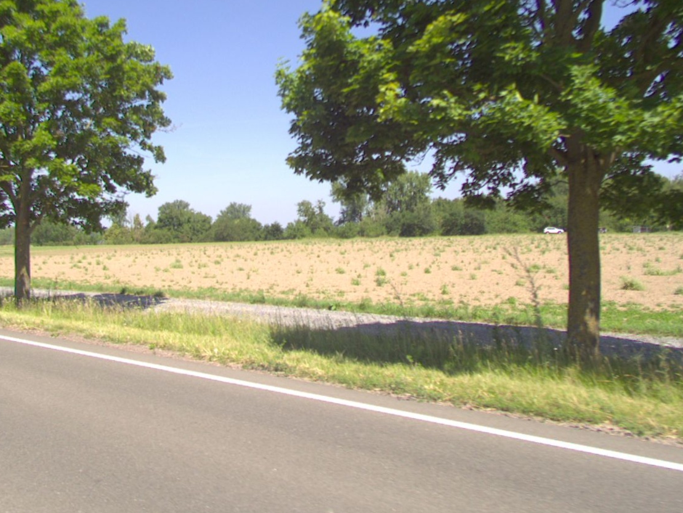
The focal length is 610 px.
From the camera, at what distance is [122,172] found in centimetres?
1775

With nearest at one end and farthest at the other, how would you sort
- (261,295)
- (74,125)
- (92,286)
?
1. (74,125)
2. (261,295)
3. (92,286)

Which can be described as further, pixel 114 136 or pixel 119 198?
pixel 119 198

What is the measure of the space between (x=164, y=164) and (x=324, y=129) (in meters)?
11.8

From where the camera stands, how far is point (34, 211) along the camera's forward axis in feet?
57.9

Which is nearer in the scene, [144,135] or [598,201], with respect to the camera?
[598,201]

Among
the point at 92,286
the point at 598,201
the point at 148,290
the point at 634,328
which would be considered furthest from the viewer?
the point at 92,286

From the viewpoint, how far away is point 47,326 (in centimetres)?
1105

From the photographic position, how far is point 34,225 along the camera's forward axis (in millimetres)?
17750

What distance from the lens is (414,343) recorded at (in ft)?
41.3

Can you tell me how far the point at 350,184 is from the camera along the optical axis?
29.8ft

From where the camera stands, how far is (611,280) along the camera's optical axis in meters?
29.6

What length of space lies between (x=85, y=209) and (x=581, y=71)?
48.0 feet

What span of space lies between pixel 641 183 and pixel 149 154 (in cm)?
1434

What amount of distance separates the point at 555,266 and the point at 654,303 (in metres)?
20.4

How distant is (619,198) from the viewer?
8.85m

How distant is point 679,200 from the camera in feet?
28.4

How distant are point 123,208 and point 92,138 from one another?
2409 millimetres

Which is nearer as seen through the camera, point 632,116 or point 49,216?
point 632,116

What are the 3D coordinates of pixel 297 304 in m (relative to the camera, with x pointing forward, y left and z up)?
(20.08, 1.47, -1.51)

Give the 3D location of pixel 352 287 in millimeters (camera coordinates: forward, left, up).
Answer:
(27512, -400, -1294)

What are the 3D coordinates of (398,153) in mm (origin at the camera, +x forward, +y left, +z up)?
(10594, -928, 1697)

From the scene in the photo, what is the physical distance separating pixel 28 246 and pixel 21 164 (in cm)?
238
